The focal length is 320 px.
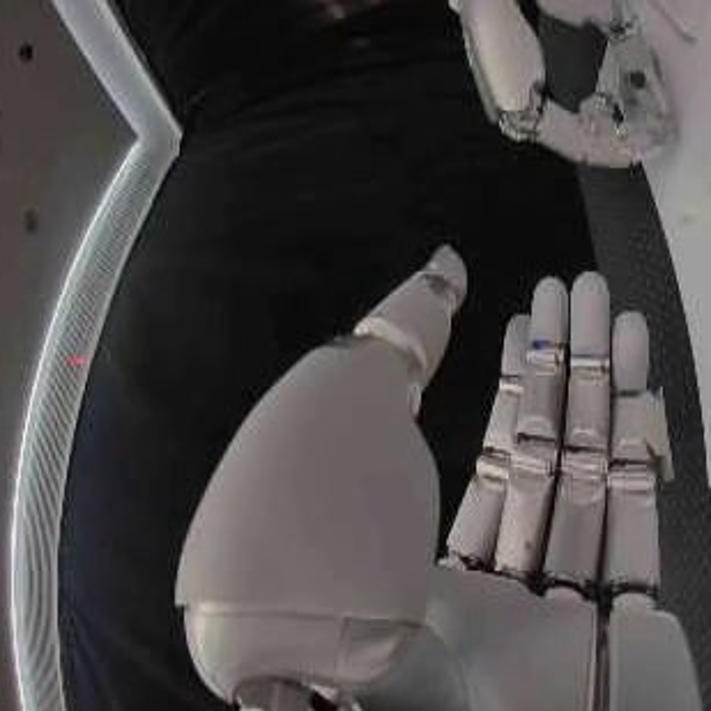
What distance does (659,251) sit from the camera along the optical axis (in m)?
0.168

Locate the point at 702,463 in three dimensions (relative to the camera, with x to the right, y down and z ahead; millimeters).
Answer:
(224, 54, 113)

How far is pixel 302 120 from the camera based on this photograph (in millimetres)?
1269

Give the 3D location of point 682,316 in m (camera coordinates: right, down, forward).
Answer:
(0.230, -0.030, 0.142)

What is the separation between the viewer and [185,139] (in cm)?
147.9

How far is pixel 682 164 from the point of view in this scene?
0.123 meters

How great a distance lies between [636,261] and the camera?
8.19 inches

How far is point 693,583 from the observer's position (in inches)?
4.06

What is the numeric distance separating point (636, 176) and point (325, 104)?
1.378m

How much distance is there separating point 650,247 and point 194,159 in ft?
5.932

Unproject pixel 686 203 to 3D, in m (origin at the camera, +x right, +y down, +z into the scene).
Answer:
(0.220, -0.094, 0.125)

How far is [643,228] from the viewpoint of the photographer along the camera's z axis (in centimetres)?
19.0

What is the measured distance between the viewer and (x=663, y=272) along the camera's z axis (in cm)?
16.3

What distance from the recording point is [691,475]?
124 mm
